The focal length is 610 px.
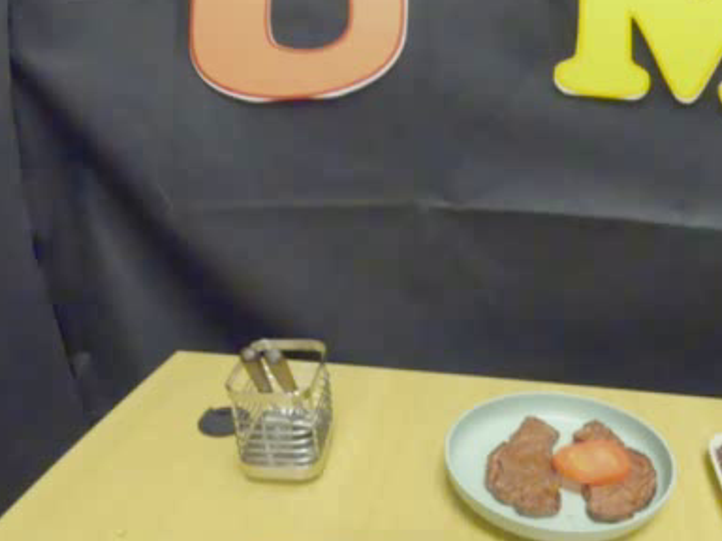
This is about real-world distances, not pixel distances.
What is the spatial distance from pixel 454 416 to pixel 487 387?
0.276 ft

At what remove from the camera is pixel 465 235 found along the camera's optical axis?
760 mm

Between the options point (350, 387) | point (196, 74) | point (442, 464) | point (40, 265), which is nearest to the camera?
point (442, 464)

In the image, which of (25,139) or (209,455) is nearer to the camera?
(209,455)

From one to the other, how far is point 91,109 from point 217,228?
0.284 m

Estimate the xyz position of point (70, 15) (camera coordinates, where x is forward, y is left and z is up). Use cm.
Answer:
(74.8, 42.5, 46.7)

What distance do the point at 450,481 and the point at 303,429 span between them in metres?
0.139

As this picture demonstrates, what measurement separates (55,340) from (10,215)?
9.47 inches

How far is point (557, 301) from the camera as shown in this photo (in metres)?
0.755

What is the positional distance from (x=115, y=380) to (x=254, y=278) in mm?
312

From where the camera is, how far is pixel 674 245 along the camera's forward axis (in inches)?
27.71

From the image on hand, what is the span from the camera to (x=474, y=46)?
0.707 m

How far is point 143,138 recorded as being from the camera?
790mm

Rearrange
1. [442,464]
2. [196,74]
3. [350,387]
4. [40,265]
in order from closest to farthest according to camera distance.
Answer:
[442,464] < [350,387] < [196,74] < [40,265]

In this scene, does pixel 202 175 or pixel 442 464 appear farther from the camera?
pixel 202 175

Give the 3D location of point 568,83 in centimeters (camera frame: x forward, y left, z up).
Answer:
(69.5, -24.7, 28.2)

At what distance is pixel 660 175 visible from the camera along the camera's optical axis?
2.274 feet

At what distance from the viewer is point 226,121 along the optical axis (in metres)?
0.777

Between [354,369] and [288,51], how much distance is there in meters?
0.480

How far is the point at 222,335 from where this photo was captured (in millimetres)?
852

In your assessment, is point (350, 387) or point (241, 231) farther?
point (241, 231)

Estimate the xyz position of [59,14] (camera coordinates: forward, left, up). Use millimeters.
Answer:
(747, 446, 477)

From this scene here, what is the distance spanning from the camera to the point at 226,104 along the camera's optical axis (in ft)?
2.532
